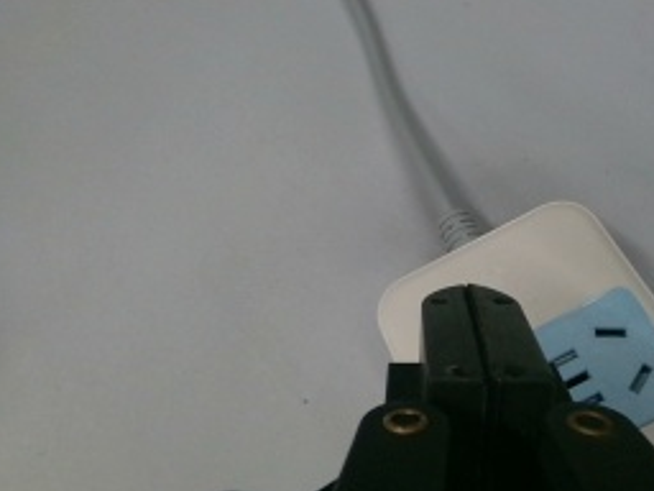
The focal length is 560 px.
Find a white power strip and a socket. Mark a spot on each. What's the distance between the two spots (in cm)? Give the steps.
White power strip: pixel (550, 257), depth ≈ 15.6 cm
Socket: pixel (609, 354), depth ≈ 14.2 cm
Gap in the image plane ≈ 2.8 cm
Depth gap = 15.6 - 14.2 = 1.4 cm
Straight-line distance = sqrt(gap in the image plane^2 + depth gap^2) = sqrt(2.8^2 + 1.4^2) = 3.1 cm
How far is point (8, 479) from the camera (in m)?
0.203
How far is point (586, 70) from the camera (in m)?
0.210
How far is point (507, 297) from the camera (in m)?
0.100
